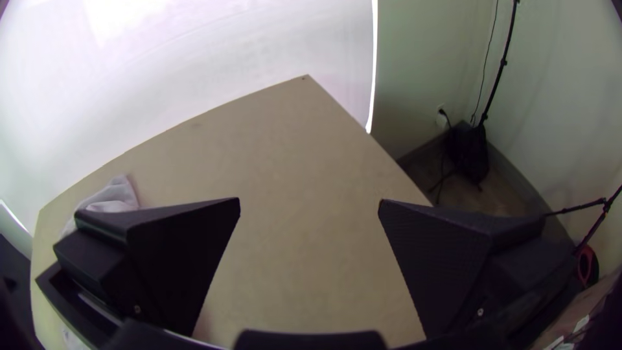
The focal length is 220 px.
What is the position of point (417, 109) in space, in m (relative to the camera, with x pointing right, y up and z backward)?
(0.534, 0.189, -1.002)

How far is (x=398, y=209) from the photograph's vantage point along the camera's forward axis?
87mm

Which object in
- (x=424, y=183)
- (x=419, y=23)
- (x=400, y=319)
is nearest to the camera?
(x=400, y=319)

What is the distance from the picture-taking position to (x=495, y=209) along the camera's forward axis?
102.0cm

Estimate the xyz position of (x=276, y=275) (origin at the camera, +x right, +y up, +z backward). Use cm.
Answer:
(-4.2, -15.8, -24.2)

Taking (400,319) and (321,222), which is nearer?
(400,319)

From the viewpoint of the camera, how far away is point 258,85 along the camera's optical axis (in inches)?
22.81

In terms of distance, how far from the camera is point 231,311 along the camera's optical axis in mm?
208

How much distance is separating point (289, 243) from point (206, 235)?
0.720ft

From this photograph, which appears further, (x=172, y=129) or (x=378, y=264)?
(x=172, y=129)

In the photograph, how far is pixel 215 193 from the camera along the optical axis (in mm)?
339

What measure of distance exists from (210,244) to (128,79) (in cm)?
55.6

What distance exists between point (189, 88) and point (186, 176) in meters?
0.249

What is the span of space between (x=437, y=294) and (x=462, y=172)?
153.0 centimetres

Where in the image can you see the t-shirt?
(120, 192)

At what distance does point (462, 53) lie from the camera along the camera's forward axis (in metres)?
0.882

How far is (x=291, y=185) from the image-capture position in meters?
0.336

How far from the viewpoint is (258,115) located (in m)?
0.468
